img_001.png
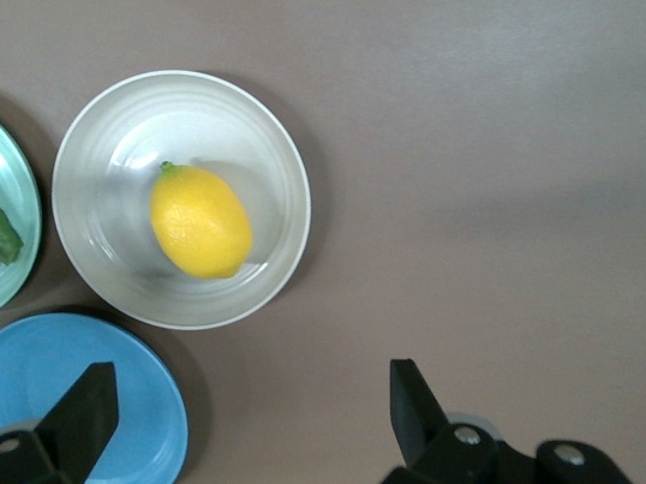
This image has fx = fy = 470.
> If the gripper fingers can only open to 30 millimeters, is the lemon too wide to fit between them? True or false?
true
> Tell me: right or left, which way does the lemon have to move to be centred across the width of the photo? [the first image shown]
right
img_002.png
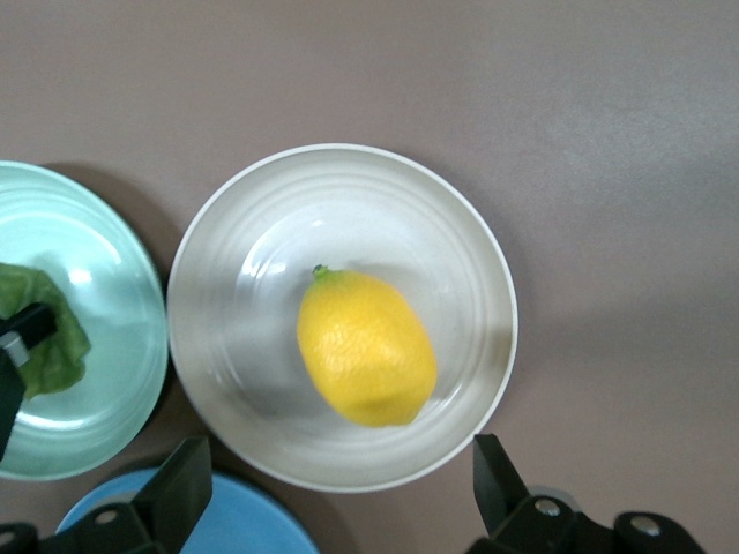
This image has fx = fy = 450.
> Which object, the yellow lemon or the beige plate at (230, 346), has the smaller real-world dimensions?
the yellow lemon
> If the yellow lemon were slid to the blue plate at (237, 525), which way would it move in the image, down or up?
down
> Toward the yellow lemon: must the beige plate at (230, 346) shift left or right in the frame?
right
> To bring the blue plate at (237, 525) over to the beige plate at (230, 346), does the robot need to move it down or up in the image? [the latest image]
up
